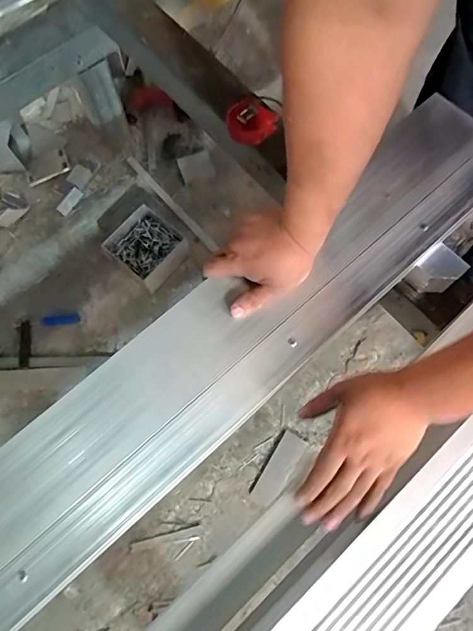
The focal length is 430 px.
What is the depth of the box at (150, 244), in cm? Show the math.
Endpoints: (122, 223), (174, 272)
Actual size ~ 18.3 cm
Size in pixels = sqrt((174 - 122)**2 + (272 - 223)**2) = 71 px
Distance = focal length * actual size / size in pixels = 430 * 18.3 / 71 = 110.8 cm
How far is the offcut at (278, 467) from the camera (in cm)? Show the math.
Endpoints: (297, 434), (256, 504)
Actual size ~ 17.7 cm
Size in pixels = sqrt((297 - 256)**2 + (504 - 434)**2) = 81 px
Distance = focal length * actual size / size in pixels = 430 * 17.7 / 81 = 94.0 cm
